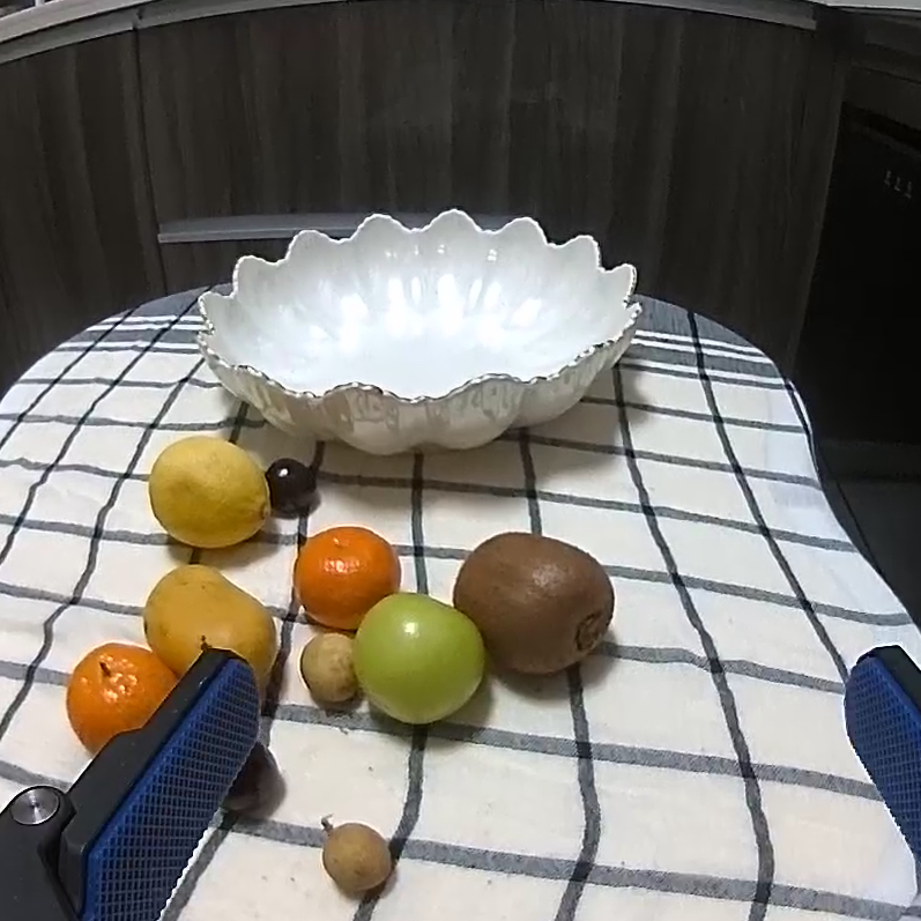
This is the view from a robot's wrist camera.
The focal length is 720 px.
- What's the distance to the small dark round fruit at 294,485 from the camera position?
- roughly 0.353 metres
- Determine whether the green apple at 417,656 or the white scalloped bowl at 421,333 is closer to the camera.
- the green apple
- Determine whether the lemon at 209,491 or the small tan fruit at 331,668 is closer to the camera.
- the small tan fruit
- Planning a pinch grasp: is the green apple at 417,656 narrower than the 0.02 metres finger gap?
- no
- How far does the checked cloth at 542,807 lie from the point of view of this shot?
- roughly 0.229 metres
